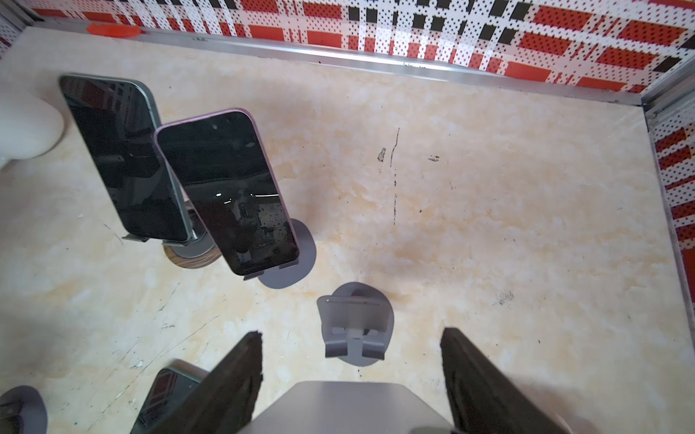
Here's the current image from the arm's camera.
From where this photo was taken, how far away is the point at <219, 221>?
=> 21.8 centimetres
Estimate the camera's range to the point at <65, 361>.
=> 28.9 centimetres
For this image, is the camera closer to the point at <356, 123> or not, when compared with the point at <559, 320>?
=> no
